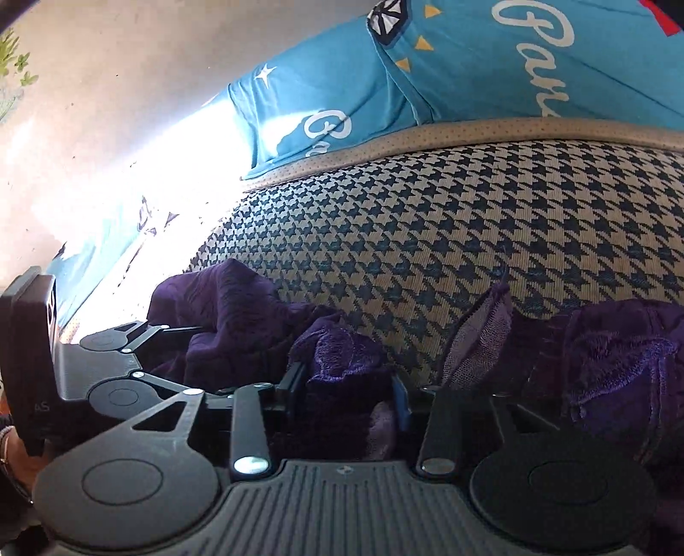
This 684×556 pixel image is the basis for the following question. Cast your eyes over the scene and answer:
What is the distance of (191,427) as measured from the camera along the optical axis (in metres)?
0.067

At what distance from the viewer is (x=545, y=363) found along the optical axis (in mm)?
128

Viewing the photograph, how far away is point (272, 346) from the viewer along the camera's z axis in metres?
0.184

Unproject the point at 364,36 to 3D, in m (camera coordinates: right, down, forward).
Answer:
(0.025, -0.305, 0.282)

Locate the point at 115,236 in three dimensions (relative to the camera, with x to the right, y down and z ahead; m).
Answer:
(-0.563, -0.149, 0.628)

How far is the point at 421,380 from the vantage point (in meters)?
0.185

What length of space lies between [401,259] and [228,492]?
215 millimetres

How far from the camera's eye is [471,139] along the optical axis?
28.1 cm

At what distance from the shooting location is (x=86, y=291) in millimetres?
569

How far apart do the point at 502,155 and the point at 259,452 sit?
0.304 metres

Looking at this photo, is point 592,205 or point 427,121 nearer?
point 592,205

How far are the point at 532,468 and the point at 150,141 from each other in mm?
1096

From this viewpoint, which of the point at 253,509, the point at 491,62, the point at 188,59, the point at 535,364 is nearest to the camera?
the point at 253,509

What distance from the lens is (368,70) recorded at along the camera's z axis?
30.8cm

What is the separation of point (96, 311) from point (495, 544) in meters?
0.769

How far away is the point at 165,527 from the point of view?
0.036 metres

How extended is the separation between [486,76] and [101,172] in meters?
0.999

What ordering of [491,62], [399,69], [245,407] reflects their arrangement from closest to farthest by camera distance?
[245,407]
[491,62]
[399,69]

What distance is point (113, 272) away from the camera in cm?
60.9

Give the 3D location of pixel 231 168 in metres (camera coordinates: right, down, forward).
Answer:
(-0.207, -0.236, 0.528)

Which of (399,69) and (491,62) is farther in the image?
(399,69)

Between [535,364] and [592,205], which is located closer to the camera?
[535,364]

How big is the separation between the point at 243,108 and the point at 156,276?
1.029 ft
